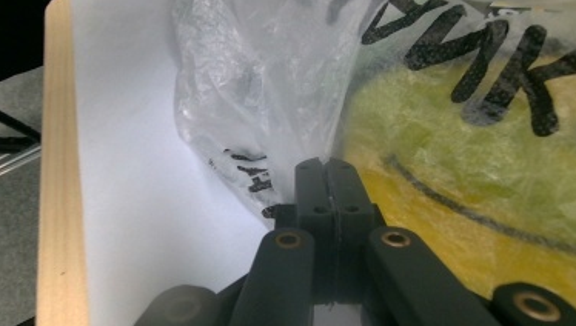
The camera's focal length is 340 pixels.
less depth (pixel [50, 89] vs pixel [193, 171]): pixel [193, 171]
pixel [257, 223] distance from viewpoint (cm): 10.2
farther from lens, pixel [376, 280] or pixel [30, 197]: pixel [30, 197]
